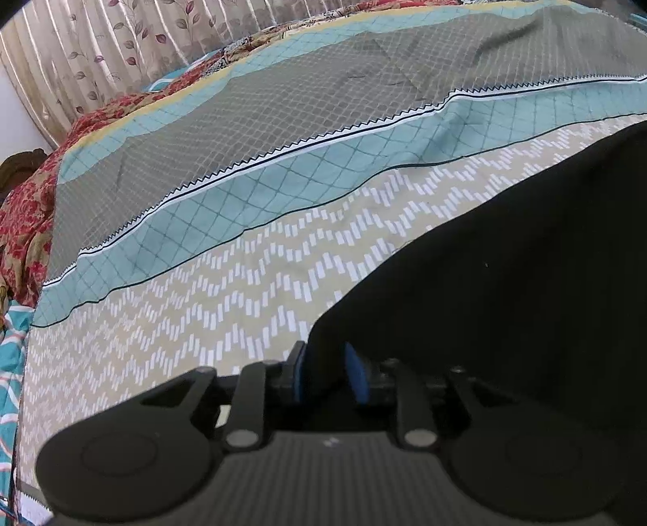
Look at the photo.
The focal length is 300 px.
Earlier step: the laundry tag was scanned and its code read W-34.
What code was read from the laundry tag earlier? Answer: W-34
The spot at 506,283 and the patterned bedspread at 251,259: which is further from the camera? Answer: The patterned bedspread.
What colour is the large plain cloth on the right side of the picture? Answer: The large plain cloth is black.
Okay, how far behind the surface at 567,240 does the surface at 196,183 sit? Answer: Approximately 7.3 in.
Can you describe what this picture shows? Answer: A black gripper is at the edge of a plain black cloth lying on a patterned bedspread, with red floral fabric and a pale curtain in the background.
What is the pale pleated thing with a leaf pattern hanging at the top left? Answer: A curtain
